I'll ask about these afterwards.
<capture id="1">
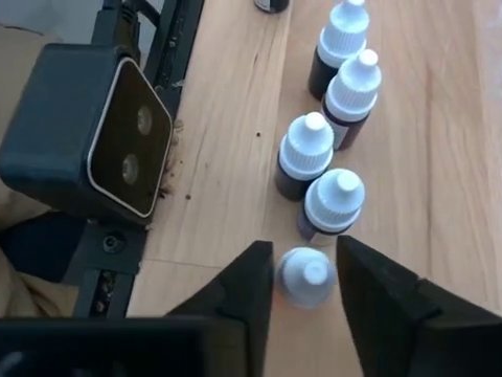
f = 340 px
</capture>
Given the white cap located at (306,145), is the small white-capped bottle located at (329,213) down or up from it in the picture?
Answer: down
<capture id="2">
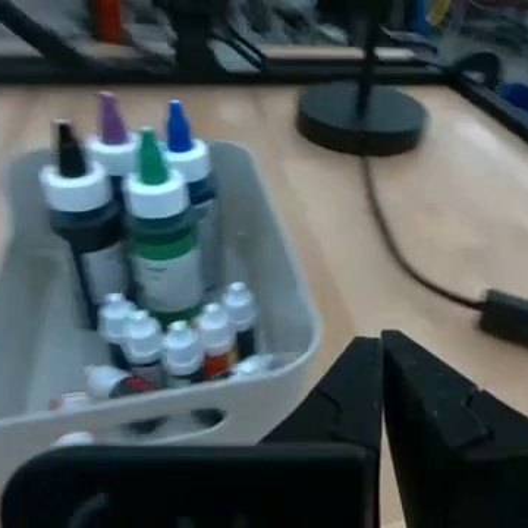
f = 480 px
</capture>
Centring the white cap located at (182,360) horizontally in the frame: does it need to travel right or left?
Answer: right
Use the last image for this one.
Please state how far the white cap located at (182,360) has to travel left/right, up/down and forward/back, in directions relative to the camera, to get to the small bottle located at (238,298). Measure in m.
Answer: 0.022 right, 0.027 up, 0.021 forward
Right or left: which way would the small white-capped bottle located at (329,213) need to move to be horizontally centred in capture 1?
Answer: left
